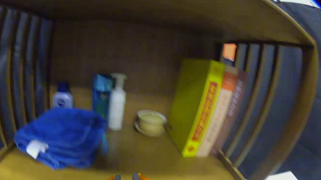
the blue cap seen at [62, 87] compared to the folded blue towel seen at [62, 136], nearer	The folded blue towel
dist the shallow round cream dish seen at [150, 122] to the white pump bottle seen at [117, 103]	11.8 centimetres
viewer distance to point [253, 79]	37.0 centimetres
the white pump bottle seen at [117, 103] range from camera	45.8 centimetres
